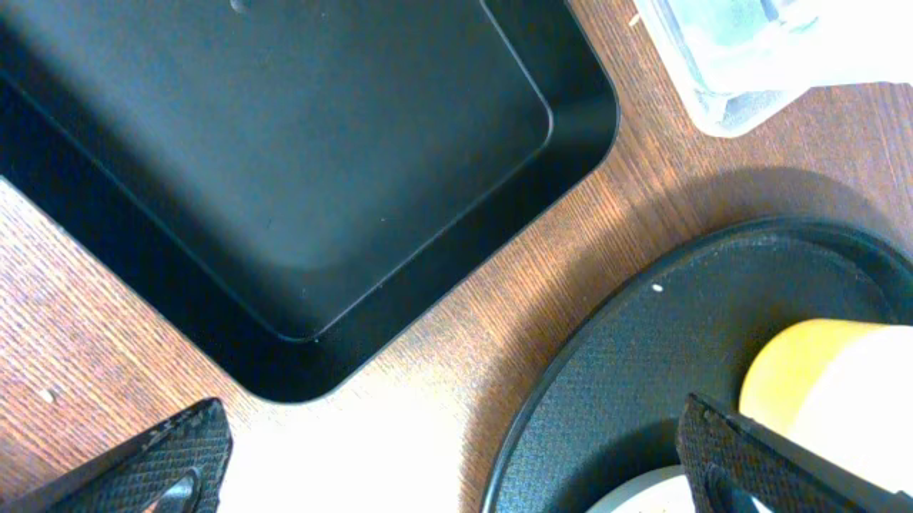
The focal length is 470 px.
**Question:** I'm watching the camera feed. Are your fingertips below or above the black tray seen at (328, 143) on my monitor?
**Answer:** Below.

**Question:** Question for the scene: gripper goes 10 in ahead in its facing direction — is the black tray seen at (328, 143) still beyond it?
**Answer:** No.

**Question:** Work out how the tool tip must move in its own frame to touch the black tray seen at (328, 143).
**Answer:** Left 2.2 in, up 1.1 in, forward 5.3 in.

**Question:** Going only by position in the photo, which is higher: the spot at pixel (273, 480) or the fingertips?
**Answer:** The fingertips.

